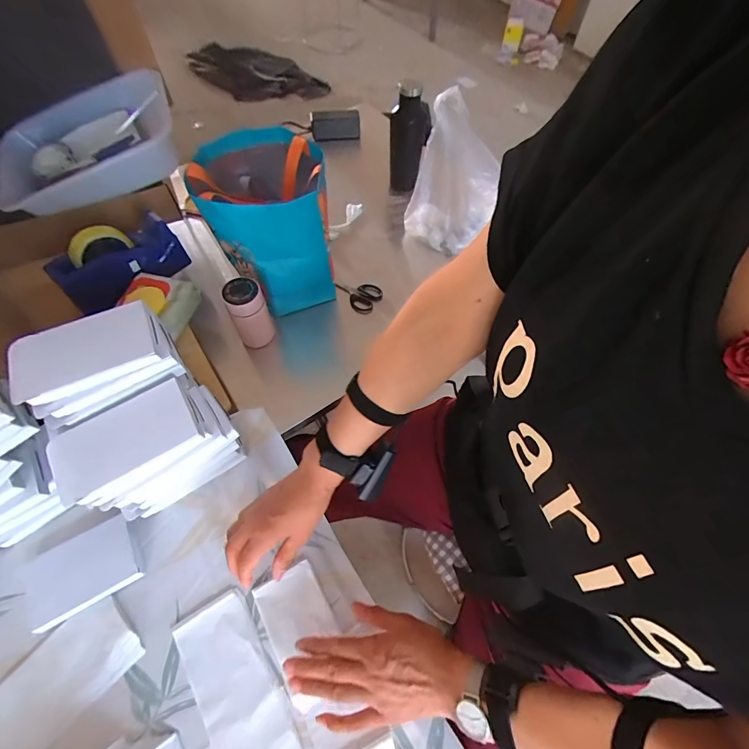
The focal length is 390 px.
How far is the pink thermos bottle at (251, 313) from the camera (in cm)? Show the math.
Edge pixels: (236, 277), (262, 347)
Actual size ~ 13.1 cm
Apparent size = sqrt((262 - 236)**2 + (347 - 277)**2) = 75 px
Depth = focal length * actual size / apparent size = 390 * 13.1 / 75 = 68.1 cm
